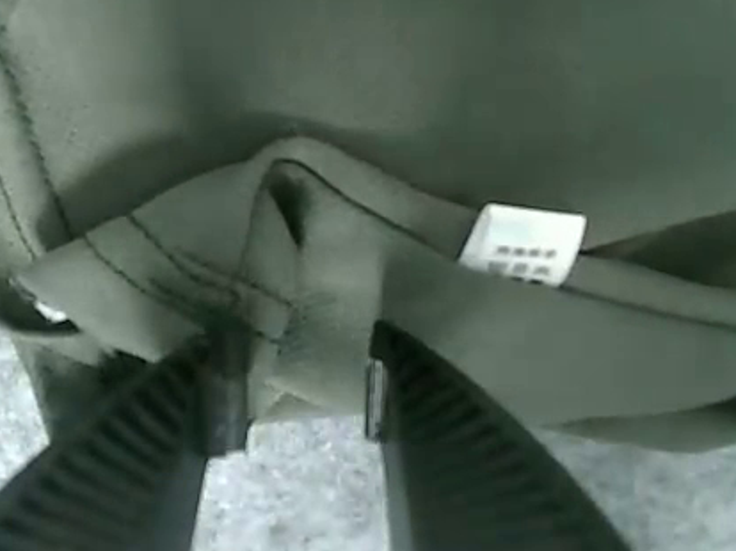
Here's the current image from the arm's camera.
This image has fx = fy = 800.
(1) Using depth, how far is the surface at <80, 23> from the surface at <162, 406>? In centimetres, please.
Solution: About 5.6 centimetres.
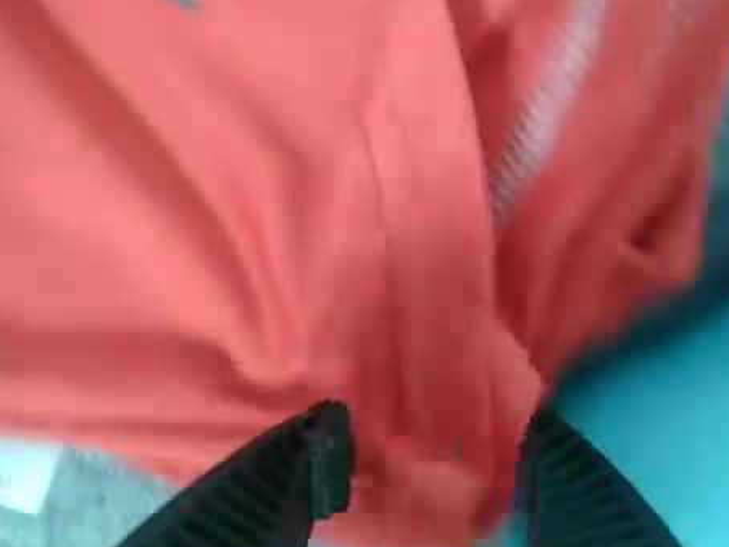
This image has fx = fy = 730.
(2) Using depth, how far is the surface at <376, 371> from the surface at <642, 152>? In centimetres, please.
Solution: About 6.6 centimetres.
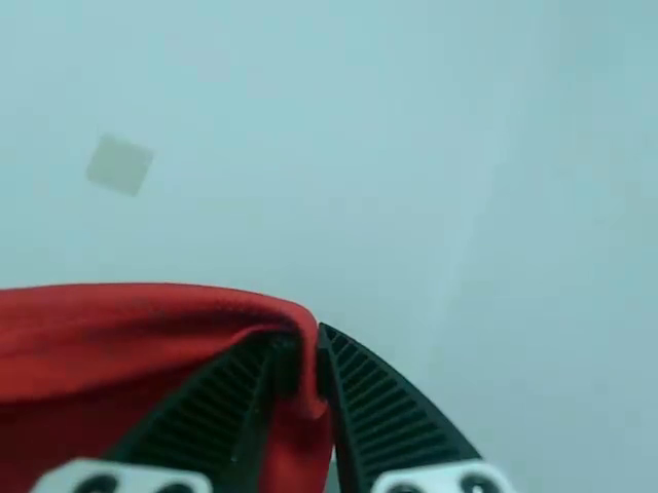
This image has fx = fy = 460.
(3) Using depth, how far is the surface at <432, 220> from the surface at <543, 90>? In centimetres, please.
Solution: About 27.7 centimetres.
